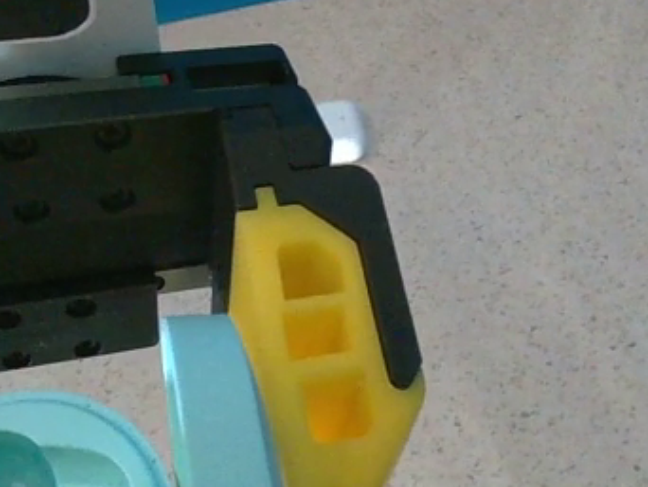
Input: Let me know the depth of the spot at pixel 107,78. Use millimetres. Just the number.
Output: 133
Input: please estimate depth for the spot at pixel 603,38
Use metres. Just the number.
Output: 0.65
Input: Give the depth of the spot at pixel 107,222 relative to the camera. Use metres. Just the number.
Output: 0.14
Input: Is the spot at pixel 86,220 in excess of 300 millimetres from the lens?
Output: No
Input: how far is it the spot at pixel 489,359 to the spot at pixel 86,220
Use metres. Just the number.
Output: 0.36
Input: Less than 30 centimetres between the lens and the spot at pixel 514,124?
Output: No
